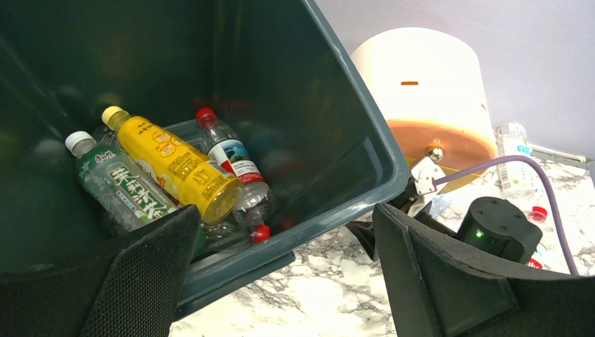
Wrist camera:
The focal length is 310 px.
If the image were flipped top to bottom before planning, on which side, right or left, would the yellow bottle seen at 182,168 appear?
Left
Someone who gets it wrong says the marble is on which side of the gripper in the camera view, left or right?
Left
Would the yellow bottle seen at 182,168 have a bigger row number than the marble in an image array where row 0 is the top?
No
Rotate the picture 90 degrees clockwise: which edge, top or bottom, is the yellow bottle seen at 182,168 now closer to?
Top
